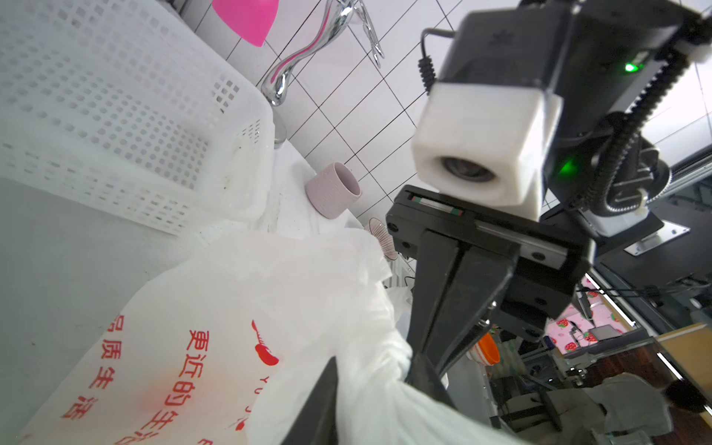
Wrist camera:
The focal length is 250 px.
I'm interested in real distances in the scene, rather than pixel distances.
Q1. Please give distance of the point at column 307, row 195 from the point at column 108, row 71.
A1. Approximately 33.2 cm

Q2. What's the straight distance from the point at column 392, row 86 over to the point at column 405, row 88?
A2. Approximately 2.9 cm

Q3. Find the real distance, not the image one, between the point at column 186, row 63 and the point at column 333, row 172.
A3. Approximately 27.7 cm

Q4. i need the depth for the point at column 233, row 95
A4. Approximately 39.0 cm

Q5. So how far away from us is the point at column 186, row 63 in this picture?
A5. Approximately 34.9 cm

